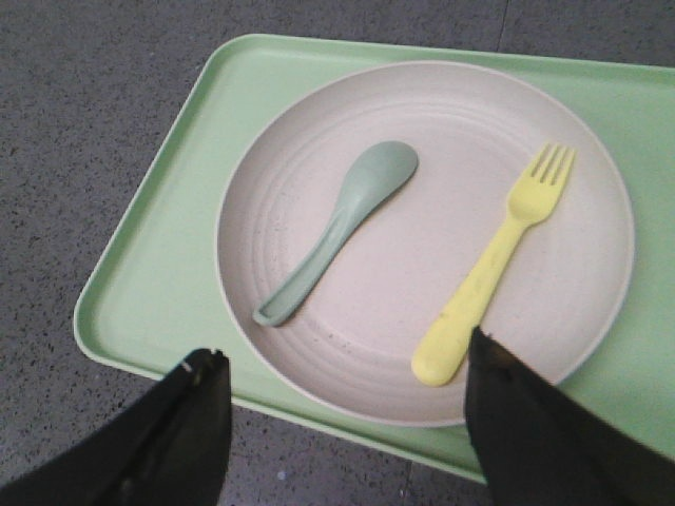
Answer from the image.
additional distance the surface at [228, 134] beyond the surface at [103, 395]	0.08 m
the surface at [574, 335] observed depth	0.26 m
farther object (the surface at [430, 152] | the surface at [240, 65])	the surface at [240, 65]
